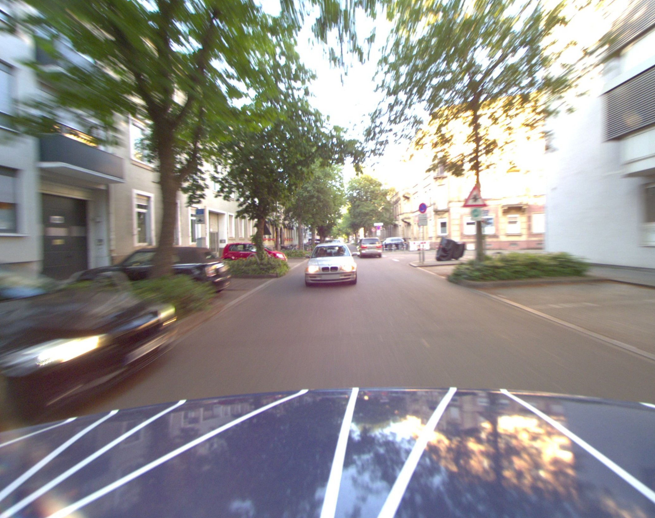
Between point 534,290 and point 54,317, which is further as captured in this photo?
point 534,290

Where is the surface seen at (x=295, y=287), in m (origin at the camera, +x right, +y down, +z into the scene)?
(-1.05, 0.99, 10.40)

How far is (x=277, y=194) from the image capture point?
1358cm

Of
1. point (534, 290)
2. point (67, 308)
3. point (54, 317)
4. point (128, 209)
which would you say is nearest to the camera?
point (54, 317)

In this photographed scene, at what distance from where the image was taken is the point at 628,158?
8.05 meters

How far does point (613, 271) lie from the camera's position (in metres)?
9.99

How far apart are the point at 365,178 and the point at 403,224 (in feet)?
32.2

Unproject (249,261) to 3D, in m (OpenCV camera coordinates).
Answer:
(-4.02, 0.08, 15.65)

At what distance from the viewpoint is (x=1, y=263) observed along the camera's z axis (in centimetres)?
897

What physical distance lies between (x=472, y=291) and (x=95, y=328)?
28.0 ft

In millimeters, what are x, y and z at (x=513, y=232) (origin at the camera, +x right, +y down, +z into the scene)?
(18389, -2559, 26510)

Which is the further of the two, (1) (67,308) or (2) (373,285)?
(2) (373,285)

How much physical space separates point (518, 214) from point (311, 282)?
2599 cm

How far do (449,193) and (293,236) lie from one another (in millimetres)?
34048

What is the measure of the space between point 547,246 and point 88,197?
2056 centimetres

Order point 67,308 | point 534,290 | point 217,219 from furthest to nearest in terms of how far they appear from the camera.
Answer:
point 217,219, point 534,290, point 67,308

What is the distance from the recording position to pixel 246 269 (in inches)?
514

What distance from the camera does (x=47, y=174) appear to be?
1018cm

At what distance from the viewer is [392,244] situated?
1298 inches

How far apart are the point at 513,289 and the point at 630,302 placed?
251cm

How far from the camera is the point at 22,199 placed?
9.42 m

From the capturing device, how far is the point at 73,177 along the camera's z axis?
34.8ft

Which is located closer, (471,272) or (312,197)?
(471,272)
